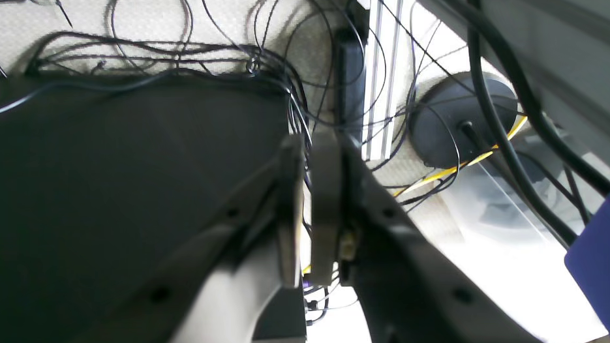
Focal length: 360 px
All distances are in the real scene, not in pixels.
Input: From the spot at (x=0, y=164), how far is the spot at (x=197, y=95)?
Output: 25.7 cm
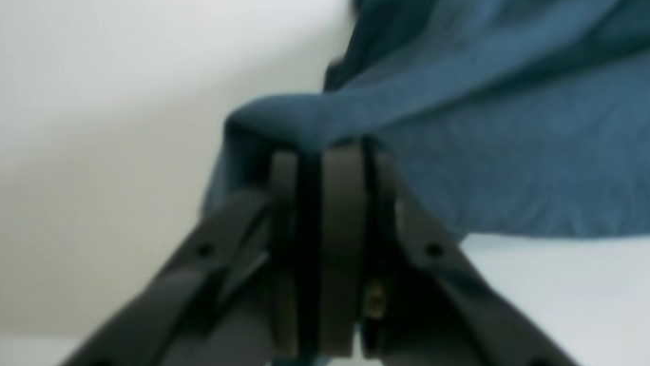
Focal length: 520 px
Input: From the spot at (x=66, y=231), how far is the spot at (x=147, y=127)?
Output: 6.4 cm
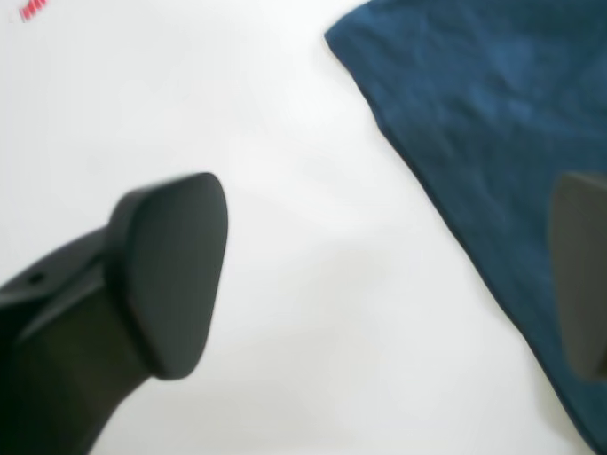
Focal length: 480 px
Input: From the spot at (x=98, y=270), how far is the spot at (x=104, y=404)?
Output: 2.0 cm
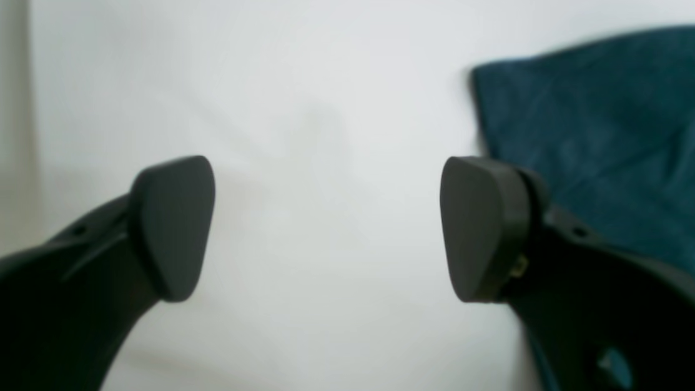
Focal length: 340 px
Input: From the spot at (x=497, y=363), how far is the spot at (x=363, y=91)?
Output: 17.4 cm
